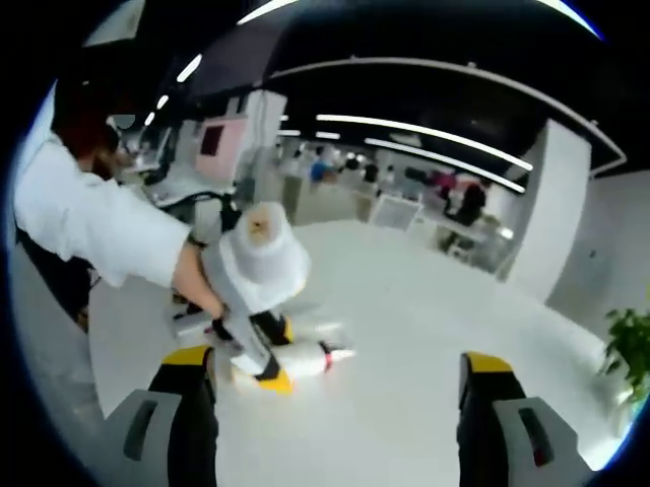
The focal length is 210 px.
What's the z-distance of pixel (x=489, y=315) from the camera (m)?

0.498 metres

How long would a straight line from pixel (x=204, y=100) to pixel (x=288, y=276) be (m)?

0.749 metres

Farther one, pixel (x=404, y=202) or pixel (x=204, y=100)?

Pixel (x=404, y=202)

Give me the range from the camera to pixel (x=288, y=276). Use m.

0.151 metres

Which sits further from the lens, pixel (x=354, y=376) or pixel (x=440, y=101)?

Pixel (x=440, y=101)

how far pixel (x=354, y=376) from pixel (x=404, y=202)
Use m.

1.686 metres

How far away from the viewer does pixel (x=288, y=210) sit (m)?

3.275 metres

